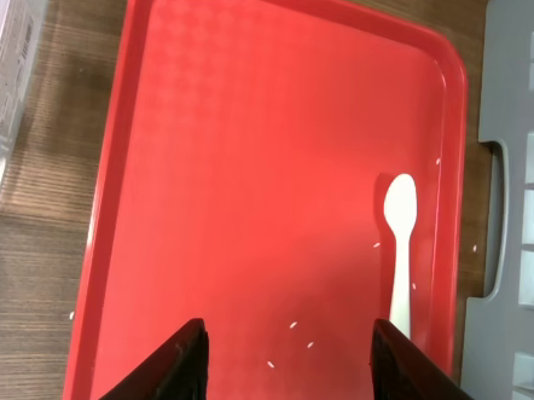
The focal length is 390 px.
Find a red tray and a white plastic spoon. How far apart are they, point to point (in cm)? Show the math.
Red tray: pixel (290, 96), depth ≈ 32.6 cm
White plastic spoon: pixel (401, 212), depth ≈ 33.9 cm
Offset in the image plane ≈ 13.6 cm
Depth offset = 33.9 − 32.6 = 1.3 cm
Distance = √(offset in the image plane² + depth offset²) = √(13.6² + 1.3²) = 13.7 cm
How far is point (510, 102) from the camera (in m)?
0.361
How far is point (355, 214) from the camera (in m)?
0.336
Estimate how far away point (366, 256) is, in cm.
33.6
